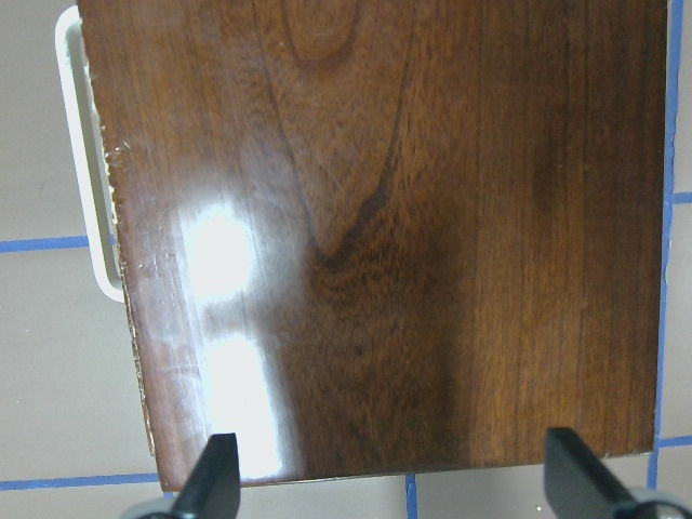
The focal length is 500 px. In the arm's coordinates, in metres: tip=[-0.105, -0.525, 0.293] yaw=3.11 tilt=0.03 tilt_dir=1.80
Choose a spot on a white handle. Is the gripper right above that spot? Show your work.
White handle: pixel (84, 140)
Going straight down, the gripper lands at: (373, 347)
Error right in the picture ≈ -0.160 m
Error up in the picture ≈ 0.112 m
Picture right, in the arm's axes = (cos(yaw), sin(yaw)) = (cos(3.11), sin(3.11)) = (-1.000, 0.032)
Picture up, in the arm's axes = (-sin(yaw), cos(yaw)) = (-0.032, -1.000)
Move = error right × picture right + error up × picture up = -0.160 × (-1.000, 0.032) + 0.112 × (-0.032, -1.000) = (0.156, -0.117) m
Goal = tip + move = (-0.105, -0.525) + (0.156, -0.117) = (0.051, -0.642) m
Distance to move = √(0.156² + (-0.117)²) = 0.195 m
Lined up (within 0.02 m)? 0.195 ≥ 0.02, so no
